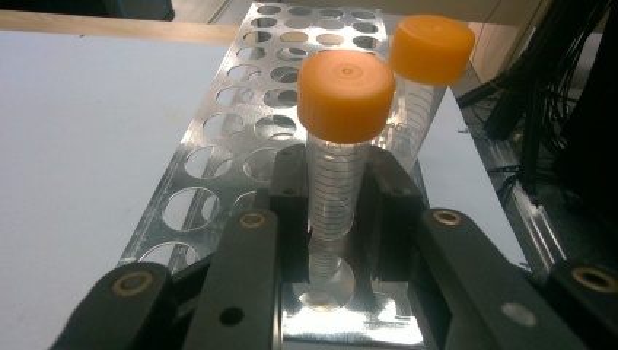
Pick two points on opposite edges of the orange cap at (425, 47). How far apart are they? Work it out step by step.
Real span: about 2.0 cm
Endpoints: (393, 37), (467, 61)
Span in the image = sqrt((467 - 393)^2 + (61 - 37)^2) = 78 px
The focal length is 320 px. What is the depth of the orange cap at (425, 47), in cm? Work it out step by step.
Distance from the camera = focal length * real span / span in the image = 320 * 2.0 / 78 = 8.2 cm
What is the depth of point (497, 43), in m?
1.452
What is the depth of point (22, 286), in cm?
16.3
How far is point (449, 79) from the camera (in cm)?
8.3
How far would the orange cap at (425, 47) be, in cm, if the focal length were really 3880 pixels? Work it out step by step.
Distance from the camera = focal length * real span / span in the image = 3880 * 2.0 / 78 = 99.5 cm
